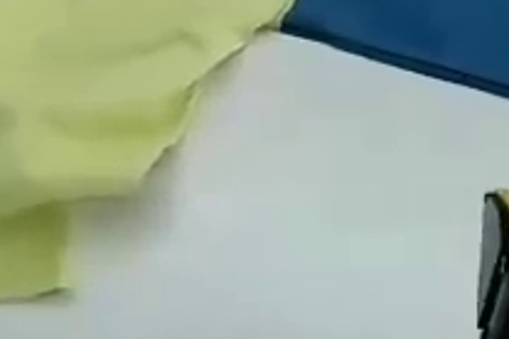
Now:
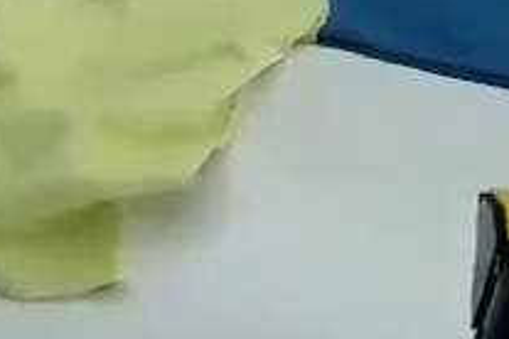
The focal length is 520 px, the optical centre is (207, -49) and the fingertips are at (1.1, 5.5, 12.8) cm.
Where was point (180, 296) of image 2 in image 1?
[135, 299]
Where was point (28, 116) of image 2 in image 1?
out of view
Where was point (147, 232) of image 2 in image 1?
[91, 232]
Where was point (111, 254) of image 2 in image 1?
[57, 256]
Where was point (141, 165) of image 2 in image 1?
[89, 162]
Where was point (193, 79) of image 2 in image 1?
[148, 67]
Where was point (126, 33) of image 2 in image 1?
[81, 14]
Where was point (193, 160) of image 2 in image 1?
[144, 158]
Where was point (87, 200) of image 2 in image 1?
[32, 199]
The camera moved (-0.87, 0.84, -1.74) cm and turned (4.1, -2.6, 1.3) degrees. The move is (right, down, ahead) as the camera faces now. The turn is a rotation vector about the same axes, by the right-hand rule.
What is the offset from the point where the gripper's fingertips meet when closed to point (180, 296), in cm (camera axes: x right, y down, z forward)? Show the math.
Same point in image 1: (135, 299)
Lens distortion: too large to triangulate
Depth by eye ≈ 16.7 cm
Right of the camera ≈ -1.0 cm
Down from the camera ≈ 13.2 cm
Offset = (right, down, depth) - fingertips = (-1.0, 13.2, 16.7) - (1.1, 5.5, 12.8) = (-2.1, 7.7, 3.9) cm
Would closing now pinch that exact spot? no
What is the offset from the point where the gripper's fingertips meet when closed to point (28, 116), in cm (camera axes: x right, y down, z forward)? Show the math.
Same point in image 1: out of view, so can't triangulate
Depth by eye ≈ 22.6 cm
Right of the camera ≈ -8.5 cm
Down from the camera ≈ 7.8 cm
Offset = (right, down, depth) - fingertips = (-8.5, 7.8, 22.6) - (1.1, 5.5, 12.8) = (-9.6, 2.3, 9.8) cm
Would closing now pinch that exact spot? no
